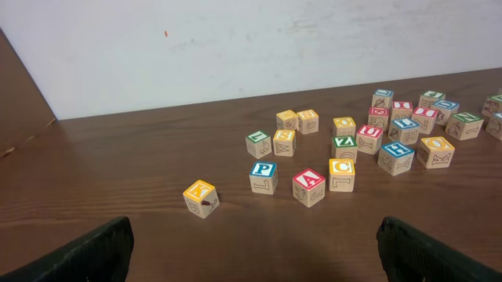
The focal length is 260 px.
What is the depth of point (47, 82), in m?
0.608
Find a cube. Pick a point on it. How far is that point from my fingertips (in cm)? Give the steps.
Where the fingertips would meet: at (250, 231), depth: about 9.5 cm
Cube: at (308, 182), depth: about 30.3 cm
Forward = object depth - fingertip depth = 30.3 - 9.5 = 20.8 cm
Right of the fingertips: about 6.7 cm
Down from the fingertips: about 1.5 cm
Distance = sqrt(forward^2 + right^2 + down^2) = sqrt(20.8^2 + 6.7^2 + 1.5^2) = 21.9 cm
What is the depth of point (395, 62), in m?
0.573
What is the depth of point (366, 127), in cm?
38.6
